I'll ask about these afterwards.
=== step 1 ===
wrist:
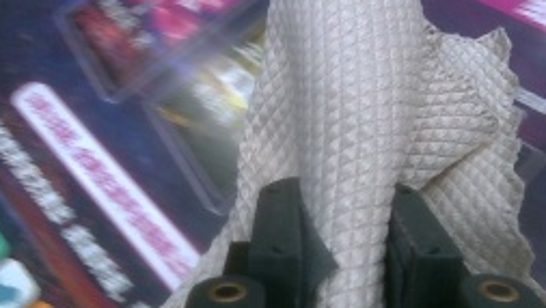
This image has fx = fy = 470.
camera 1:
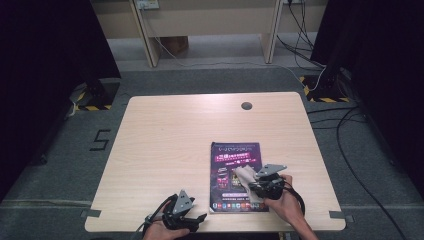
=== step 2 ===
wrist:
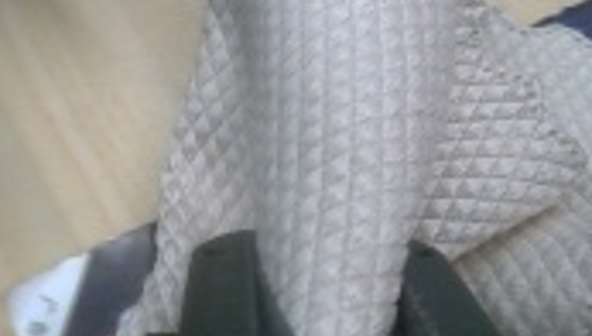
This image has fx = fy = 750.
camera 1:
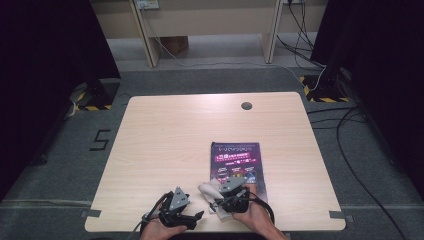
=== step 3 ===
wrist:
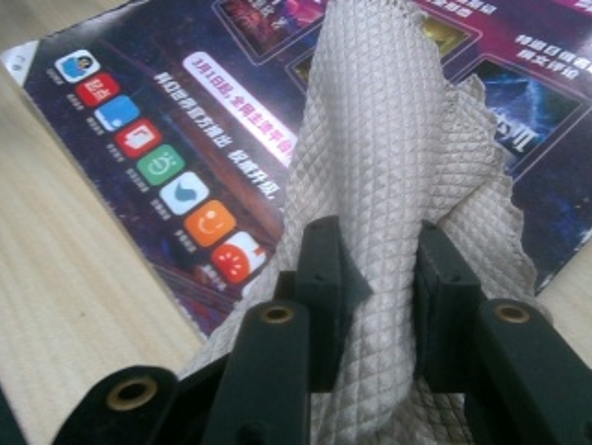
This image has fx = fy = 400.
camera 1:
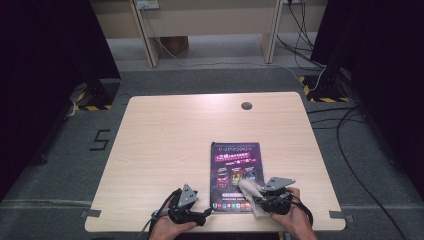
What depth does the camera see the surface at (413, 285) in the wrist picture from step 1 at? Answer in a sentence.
It's 66 millimeters away.

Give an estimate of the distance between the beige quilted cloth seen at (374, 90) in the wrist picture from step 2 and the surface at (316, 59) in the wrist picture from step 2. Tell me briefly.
roughly 7 millimeters

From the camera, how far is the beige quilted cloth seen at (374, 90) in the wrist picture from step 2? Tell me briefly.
Looks like 83 millimeters.

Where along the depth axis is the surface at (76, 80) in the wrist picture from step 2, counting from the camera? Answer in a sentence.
I'd estimate 146 millimeters.

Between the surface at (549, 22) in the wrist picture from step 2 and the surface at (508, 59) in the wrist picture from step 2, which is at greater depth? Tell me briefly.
the surface at (549, 22) in the wrist picture from step 2

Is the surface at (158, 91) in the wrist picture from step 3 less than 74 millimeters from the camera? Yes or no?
no

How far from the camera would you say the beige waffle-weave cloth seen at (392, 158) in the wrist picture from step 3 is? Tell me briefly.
Somewhere near 78 millimeters.

